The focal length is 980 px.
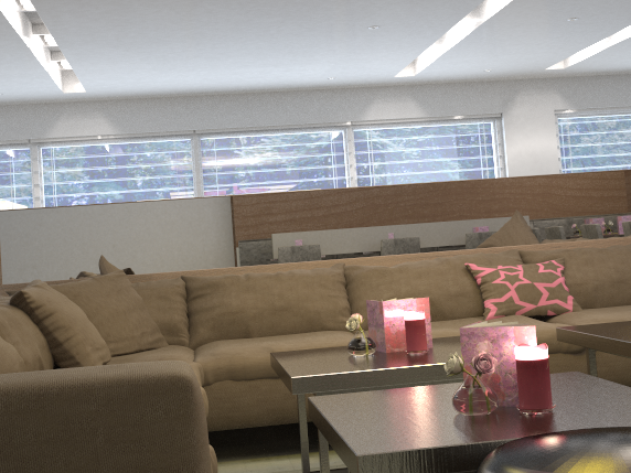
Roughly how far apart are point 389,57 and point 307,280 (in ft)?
18.4

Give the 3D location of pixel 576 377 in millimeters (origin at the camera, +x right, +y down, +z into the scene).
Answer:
(602, 325, 2264)

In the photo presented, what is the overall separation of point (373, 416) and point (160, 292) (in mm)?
2208

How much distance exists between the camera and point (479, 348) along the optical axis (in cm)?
199

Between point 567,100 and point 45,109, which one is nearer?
point 45,109

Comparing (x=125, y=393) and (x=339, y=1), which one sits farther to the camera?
(x=339, y=1)

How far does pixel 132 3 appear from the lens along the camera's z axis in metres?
6.65

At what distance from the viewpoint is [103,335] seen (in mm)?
3624

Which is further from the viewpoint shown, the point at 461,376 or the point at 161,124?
the point at 161,124

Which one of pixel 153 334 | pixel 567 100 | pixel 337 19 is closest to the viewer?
pixel 153 334

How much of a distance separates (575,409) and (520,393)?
4.3 inches

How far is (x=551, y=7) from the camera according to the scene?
7.65m

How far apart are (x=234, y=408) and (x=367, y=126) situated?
7.90 meters

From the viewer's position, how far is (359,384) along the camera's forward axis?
266 centimetres

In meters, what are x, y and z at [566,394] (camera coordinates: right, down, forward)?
(0.52, 0.33, 2.05)

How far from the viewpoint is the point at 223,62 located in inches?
353

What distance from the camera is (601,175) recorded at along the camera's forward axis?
4.59 meters

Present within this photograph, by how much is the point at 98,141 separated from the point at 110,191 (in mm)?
565

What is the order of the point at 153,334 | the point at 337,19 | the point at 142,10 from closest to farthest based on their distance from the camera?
1. the point at 153,334
2. the point at 142,10
3. the point at 337,19

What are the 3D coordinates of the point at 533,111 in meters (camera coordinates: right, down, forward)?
(2.54, -1.45, 11.29)

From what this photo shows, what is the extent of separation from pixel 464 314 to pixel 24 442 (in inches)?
123

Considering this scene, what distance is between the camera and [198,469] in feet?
3.90

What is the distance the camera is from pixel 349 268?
166 inches
